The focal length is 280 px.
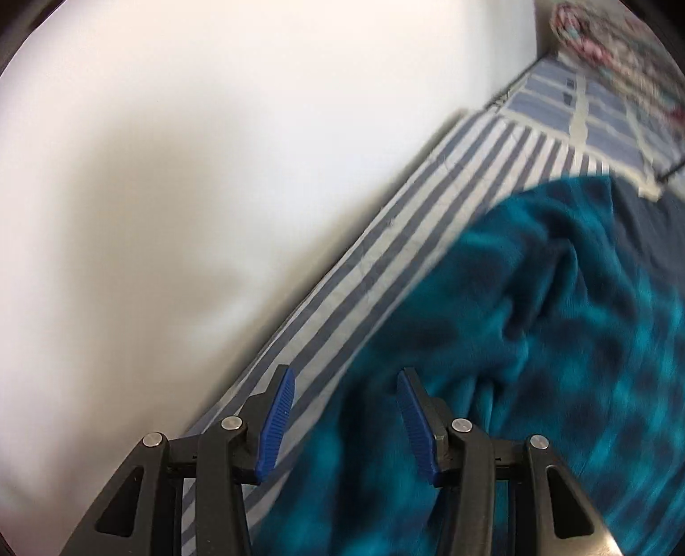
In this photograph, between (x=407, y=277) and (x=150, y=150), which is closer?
(x=150, y=150)

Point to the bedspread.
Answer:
[428, 222]

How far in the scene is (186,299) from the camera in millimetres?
234

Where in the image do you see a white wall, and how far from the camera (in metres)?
[205,168], 0.191 metres

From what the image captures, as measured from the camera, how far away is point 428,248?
0.26 m

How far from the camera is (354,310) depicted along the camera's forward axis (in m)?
0.25

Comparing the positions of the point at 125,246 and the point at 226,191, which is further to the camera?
the point at 226,191

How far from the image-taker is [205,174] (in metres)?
0.19

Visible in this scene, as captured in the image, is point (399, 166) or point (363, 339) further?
point (399, 166)

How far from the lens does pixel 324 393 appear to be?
0.727ft

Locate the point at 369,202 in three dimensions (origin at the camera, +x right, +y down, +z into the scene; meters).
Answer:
(0.035, -0.099, 0.351)

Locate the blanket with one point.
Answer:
(539, 369)

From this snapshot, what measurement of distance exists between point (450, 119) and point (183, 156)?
0.42 m

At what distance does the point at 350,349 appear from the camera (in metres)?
0.23

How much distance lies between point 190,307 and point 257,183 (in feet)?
0.45

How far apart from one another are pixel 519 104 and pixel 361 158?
1.220 feet

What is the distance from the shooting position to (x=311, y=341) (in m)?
0.25

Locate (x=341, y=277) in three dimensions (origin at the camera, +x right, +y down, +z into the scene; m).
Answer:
(-0.001, -0.001, 0.271)

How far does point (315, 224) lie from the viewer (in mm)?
315

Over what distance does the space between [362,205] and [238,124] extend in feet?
0.63
